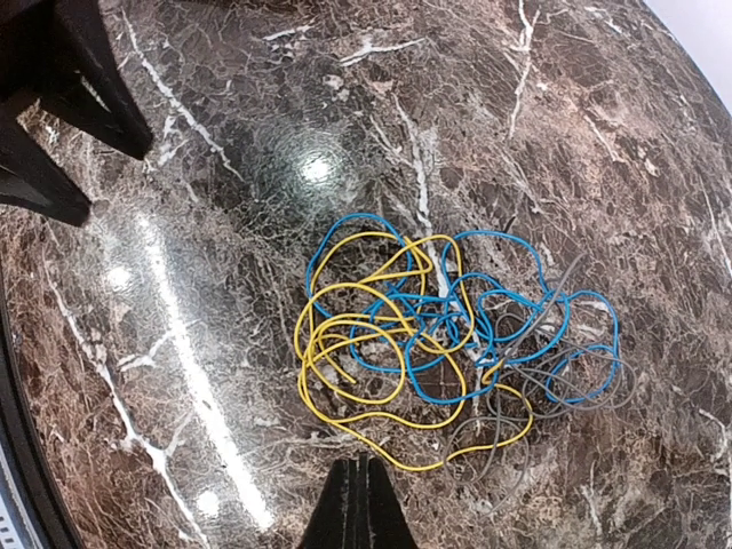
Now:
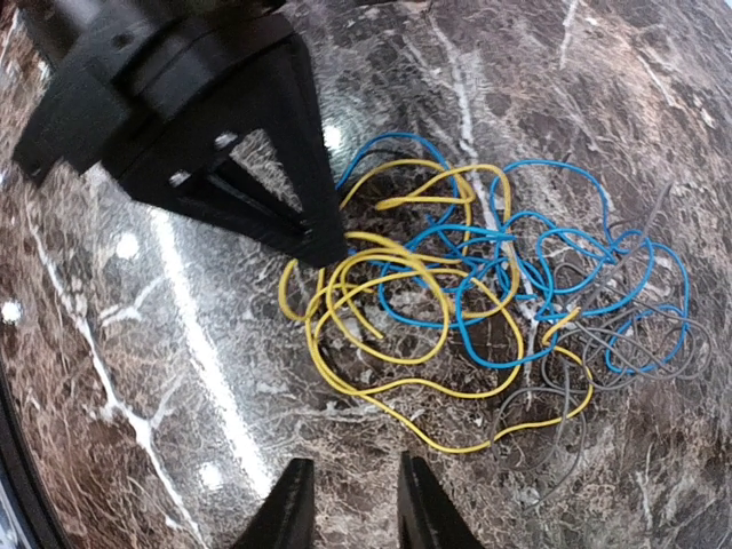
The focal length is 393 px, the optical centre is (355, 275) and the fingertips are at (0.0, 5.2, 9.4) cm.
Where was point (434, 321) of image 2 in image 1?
[395, 367]
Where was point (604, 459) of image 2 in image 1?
[549, 475]
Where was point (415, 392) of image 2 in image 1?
[382, 423]
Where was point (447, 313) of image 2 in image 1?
[404, 362]
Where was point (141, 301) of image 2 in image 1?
[154, 351]
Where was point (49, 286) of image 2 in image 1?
[70, 336]
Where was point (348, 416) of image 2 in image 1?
[328, 443]
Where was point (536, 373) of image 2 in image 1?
[483, 405]
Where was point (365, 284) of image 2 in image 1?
[339, 338]
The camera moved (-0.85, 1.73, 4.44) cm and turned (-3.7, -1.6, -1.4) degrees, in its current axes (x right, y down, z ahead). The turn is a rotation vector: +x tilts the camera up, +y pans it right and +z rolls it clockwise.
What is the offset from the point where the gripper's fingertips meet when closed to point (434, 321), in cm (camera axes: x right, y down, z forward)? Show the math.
Same point in image 1: (395, 367)
Lens distortion: small
Without the rotation = (395, 367) rotated by (3.7, 1.6, 1.4) degrees = (404, 342)
Parallax in x = 404 − 434 = -30 px
Pixels from centre = 404 − 355 = 49 px
Depth = (focal length × move right − pixels from centre × move ahead) ÷ parallax = (393 × (-0.85) − 49 × 4.44) ÷ (-30) = (-334.05 − 217.56) ÷ (-30) = -551.61 ÷ (-30) = 18.4 cm
Right of the camera = (x − centre x) × depth ÷ focal length = (434 − 355) × 18.4 ÷ 393 = 3.7 cm
Down from the camera = (y − centre y) × depth ÷ focal length = (321 − 275) × 18.4 ÷ 393 = 2.2 cm
From the fingertips = (right, down, depth) − fingertips = (3.7, 2.2, 18.4) − (0.0, 5.2, 9.4) = (3.7, -3.0, 9.0) cm
Between the fingers? no
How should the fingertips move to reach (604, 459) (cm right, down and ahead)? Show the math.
Same point in image 1: (549, 475)
Lens distortion: too large to triangulate
Depth ≈ 16.7 cm
Right of the camera ≈ 13.5 cm
Down from the camera ≈ 9.9 cm
From the fingertips = (right, down, depth) − fingertips = (13.5, 9.9, 16.7) − (0.0, 5.2, 9.4) = (13.5, 4.7, 7.3) cm
Between the fingers? no
